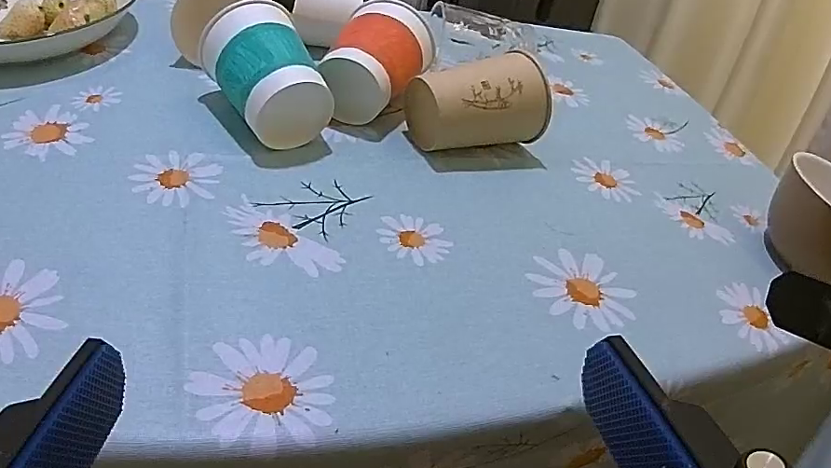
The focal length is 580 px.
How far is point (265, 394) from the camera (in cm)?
22.5
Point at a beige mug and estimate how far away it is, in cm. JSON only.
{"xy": [821, 219], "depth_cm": 31.0}
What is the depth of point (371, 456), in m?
0.218
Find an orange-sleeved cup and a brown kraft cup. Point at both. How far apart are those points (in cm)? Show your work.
Orange-sleeved cup: pixel (378, 61), depth ≈ 38.9 cm
Brown kraft cup: pixel (478, 100), depth ≈ 37.1 cm
Offset across the image ≈ 7.1 cm
Depth offset = 38.9 - 37.1 = 1.8 cm
Straight-line distance = sqrt(offset across the image^2 + depth offset^2) = sqrt(7.1^2 + 1.8^2) = 7.3 cm
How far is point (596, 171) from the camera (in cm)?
41.8
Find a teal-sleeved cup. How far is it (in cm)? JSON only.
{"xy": [264, 76], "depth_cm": 34.6}
